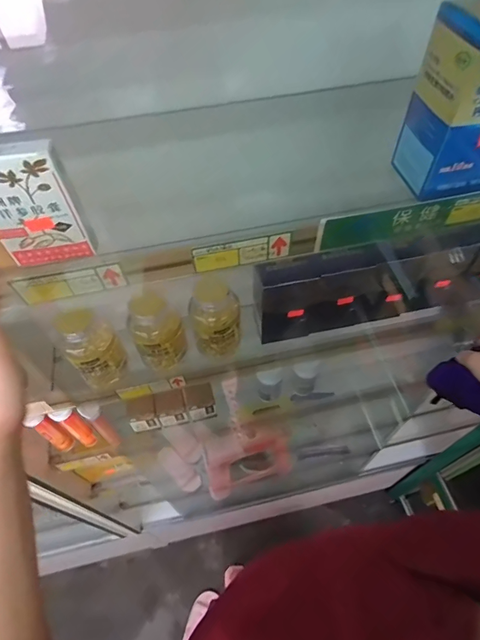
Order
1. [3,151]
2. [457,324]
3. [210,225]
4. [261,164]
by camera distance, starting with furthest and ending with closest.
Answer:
[210,225] > [261,164] > [457,324] > [3,151]

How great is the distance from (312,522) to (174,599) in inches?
26.00

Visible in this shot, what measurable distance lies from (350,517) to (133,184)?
1.639 m

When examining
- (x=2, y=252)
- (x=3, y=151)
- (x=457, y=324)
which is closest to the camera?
(x=3, y=151)

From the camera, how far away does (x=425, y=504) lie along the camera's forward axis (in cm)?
172.5

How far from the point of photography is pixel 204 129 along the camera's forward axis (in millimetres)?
714

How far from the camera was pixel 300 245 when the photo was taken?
0.382 m

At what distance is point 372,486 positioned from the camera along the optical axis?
1.640m

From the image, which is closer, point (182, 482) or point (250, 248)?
point (250, 248)

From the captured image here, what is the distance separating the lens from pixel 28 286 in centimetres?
34.2

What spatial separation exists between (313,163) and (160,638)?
1.820 m

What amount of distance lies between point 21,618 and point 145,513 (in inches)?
46.68

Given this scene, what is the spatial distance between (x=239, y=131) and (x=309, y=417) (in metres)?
1.031

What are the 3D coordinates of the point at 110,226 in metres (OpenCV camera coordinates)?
(-0.286, -0.206, 0.868)

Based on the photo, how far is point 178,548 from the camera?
1.727 metres

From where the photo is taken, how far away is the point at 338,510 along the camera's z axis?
1744 millimetres

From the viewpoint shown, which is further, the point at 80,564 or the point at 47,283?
the point at 80,564

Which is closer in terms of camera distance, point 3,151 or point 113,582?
point 3,151

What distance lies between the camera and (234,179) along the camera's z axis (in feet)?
2.514

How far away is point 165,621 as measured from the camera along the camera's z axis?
1.591 meters

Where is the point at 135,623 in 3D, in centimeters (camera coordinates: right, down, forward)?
(-41.6, 120.7, 156.8)

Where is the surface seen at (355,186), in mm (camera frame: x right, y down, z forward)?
(199, -229, 678)

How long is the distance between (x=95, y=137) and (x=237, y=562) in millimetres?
1724
